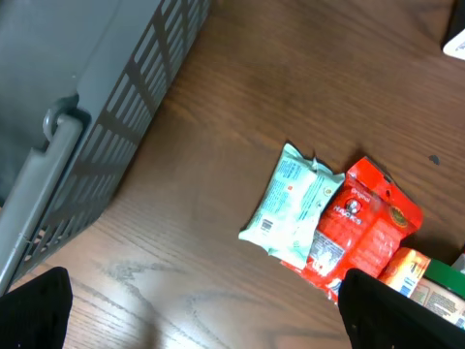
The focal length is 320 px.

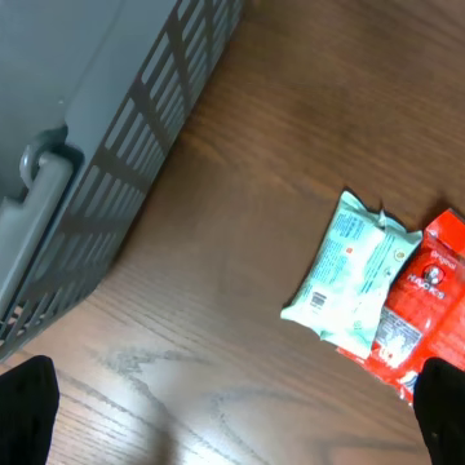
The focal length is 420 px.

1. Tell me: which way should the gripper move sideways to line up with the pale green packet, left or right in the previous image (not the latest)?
Right
